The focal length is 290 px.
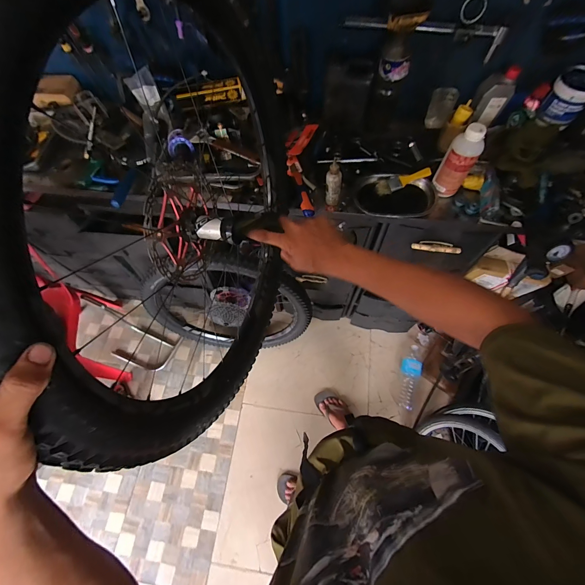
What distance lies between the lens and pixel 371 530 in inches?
10.15

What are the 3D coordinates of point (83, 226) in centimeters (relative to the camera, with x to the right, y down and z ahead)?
(-72.3, -22.9, 100.5)

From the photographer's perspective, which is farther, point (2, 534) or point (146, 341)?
point (146, 341)

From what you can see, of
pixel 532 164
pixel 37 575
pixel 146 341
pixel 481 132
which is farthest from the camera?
pixel 146 341

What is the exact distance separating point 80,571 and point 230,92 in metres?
1.01

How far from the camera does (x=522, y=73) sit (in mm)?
758

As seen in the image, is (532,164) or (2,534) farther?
(532,164)

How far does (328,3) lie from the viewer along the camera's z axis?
2.334 ft

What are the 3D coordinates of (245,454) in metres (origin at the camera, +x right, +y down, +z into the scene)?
(-0.214, 0.731, 1.312)

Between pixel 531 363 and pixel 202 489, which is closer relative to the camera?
pixel 531 363

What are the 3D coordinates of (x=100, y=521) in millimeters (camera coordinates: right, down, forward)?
(-803, 958, 1215)

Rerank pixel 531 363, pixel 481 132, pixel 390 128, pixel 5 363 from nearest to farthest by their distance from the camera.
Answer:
pixel 5 363, pixel 531 363, pixel 481 132, pixel 390 128

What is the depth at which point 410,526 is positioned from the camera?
22.5 cm

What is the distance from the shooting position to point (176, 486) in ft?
4.15

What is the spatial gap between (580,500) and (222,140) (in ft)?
2.94

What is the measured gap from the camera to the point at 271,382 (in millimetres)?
1451

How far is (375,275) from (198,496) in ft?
4.32

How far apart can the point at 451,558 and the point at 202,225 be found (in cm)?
46.9

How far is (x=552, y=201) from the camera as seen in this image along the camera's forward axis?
766 mm

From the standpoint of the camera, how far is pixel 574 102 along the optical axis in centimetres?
74.9

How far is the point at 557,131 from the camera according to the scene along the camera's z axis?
0.80m

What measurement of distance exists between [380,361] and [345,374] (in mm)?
186

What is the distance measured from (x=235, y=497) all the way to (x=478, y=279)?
1328mm
